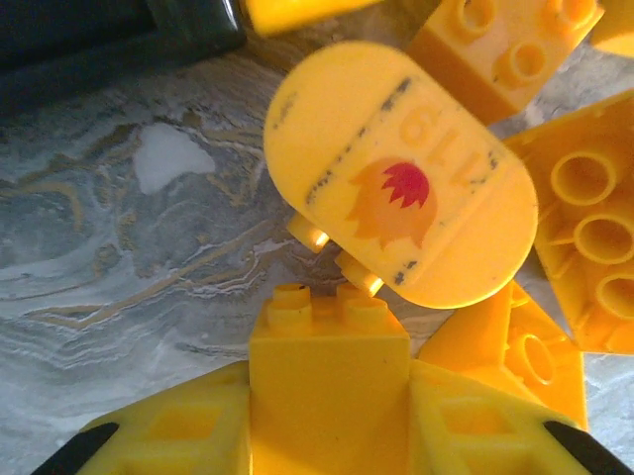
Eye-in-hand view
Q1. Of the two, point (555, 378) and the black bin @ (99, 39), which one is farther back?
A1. point (555, 378)

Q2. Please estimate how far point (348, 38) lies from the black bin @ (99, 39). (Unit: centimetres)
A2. 6.3 centimetres

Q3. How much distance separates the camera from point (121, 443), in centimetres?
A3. 5.8 centimetres

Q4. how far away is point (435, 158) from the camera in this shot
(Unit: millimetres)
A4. 80 millimetres

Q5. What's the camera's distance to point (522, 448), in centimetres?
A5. 5.6 centimetres

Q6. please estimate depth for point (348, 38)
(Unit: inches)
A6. 4.2 inches

